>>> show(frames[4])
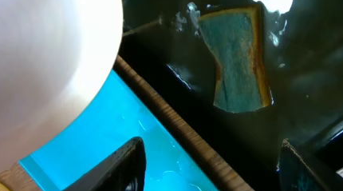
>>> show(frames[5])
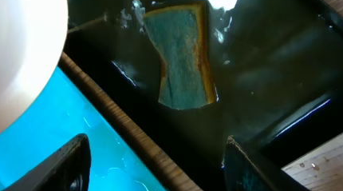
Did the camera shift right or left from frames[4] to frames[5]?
right
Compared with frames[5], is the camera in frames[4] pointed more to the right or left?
left
